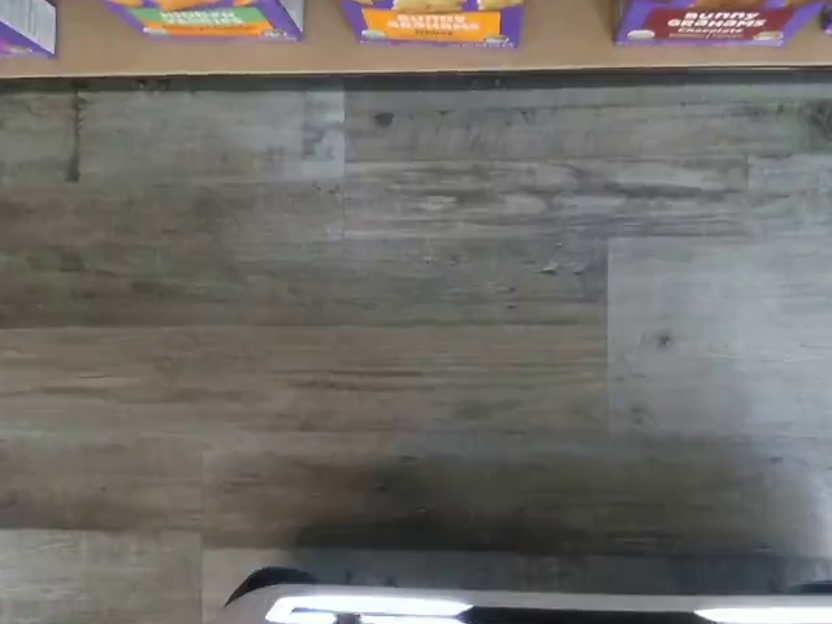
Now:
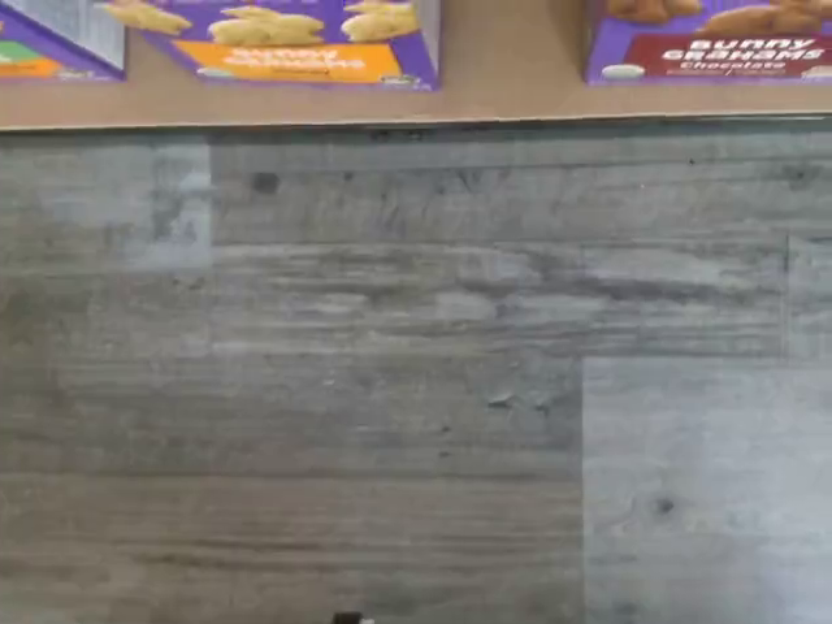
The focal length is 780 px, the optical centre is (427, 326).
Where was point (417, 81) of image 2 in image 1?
[506, 40]
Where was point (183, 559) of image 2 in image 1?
[324, 385]
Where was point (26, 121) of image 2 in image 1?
[233, 67]
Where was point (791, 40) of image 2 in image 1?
[745, 13]
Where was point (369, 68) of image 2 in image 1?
[481, 29]
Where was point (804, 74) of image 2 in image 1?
[755, 38]
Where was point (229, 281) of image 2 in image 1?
[357, 187]
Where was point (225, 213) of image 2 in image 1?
[354, 140]
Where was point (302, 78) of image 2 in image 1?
[430, 38]
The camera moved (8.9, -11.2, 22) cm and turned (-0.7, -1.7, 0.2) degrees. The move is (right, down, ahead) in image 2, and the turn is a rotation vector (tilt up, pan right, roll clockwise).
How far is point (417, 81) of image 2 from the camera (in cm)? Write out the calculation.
Same point in image 1: (506, 40)
Lens distortion: small
Without the rotation = (506, 40) rotated by (0.7, 1.7, -0.2) degrees = (529, 28)
Disparity in x = 529 - 417 = 112 px
Pixels from centre = 529 - 427 = 102 px
Depth = (focal length * move right - pixels from centre * move ahead) / disparity = (780 * 8.9 - 102 * 22) / 112 = (6942 - 2244) / 112 = 4698 / 112 = 41.9 cm
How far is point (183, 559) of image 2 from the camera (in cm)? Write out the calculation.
Same point in image 1: (324, 385)
Lens distortion: small
Without the rotation = (324, 385) rotated by (0.7, 1.7, -0.2) degrees = (348, 376)
Disparity in y = 376 - 559 = -183 px
Pixels from centre = 376 - 326 = 50 px
Depth = (focal length * move down - pixels from centre * move ahead) / disparity = (780 * (-11.2) - 50 * 22) / (-183) = (-8736 - 1100) / (-183) = -9836 / (-183) = 53.7 cm
